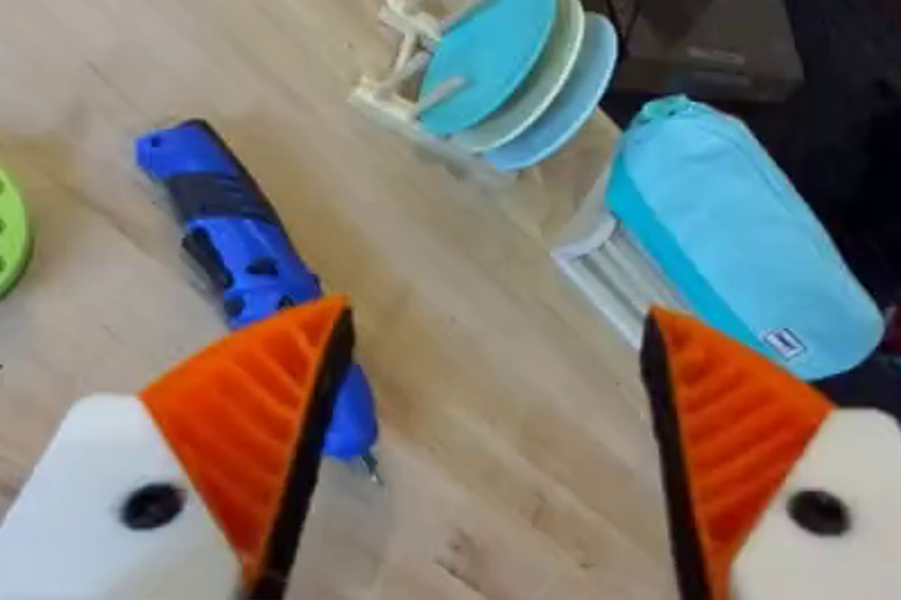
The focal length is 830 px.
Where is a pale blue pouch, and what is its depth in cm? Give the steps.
Position in the image: (732, 229)
Edges: (679, 297), (799, 195)
Size in pixels = sqrt((799 - 679)^2 + (297 - 195)^2) = 157 px
Real size: about 10.3 cm
Depth = focal length * real size / size in pixels = 830 * 10.3 / 157 = 54.5 cm
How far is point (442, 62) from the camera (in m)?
0.551
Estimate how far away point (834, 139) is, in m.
2.404
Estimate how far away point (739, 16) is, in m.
1.981
